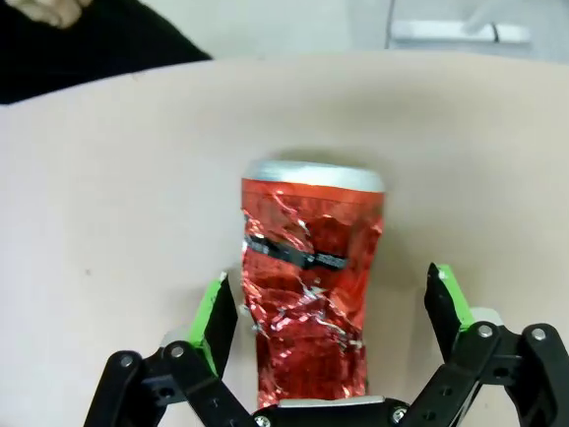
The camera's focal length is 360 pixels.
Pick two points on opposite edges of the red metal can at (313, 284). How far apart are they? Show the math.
True size ≈ 4.3 cm
Endpoints: (243, 284), (366, 284)
Size in the image = 366 − 243 = 123 px
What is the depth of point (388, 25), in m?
0.99
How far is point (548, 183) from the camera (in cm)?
15.4
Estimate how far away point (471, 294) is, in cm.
15.8
